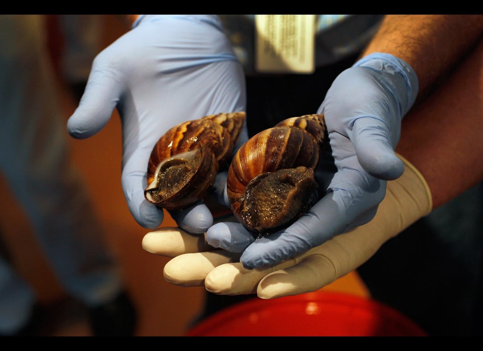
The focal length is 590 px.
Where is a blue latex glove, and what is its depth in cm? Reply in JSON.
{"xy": [161, 96], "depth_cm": 50.7}
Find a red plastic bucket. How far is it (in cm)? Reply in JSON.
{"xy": [309, 319], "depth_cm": 61.2}
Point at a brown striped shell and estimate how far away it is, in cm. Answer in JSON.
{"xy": [276, 174], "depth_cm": 42.5}
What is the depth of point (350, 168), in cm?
44.3
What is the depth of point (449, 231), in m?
0.74
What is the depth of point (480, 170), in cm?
56.0
